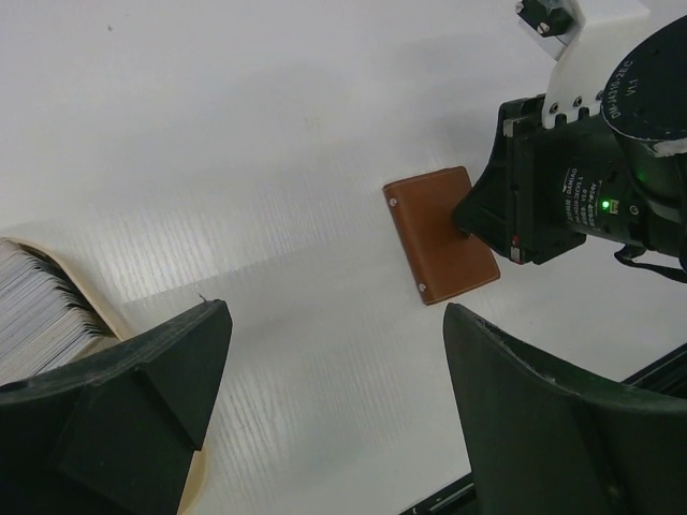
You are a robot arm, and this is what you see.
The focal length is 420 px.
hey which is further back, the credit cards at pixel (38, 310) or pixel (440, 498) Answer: pixel (440, 498)
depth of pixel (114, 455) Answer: 78mm
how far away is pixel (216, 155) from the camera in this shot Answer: 305mm
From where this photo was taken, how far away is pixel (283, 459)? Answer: 296mm
